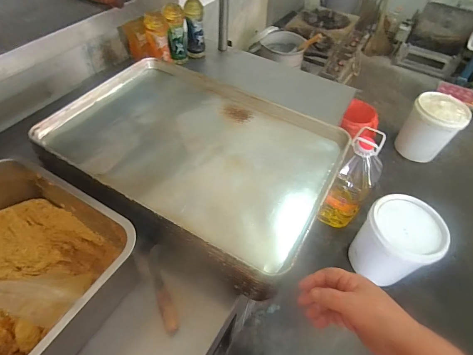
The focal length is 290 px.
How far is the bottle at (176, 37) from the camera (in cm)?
103.9
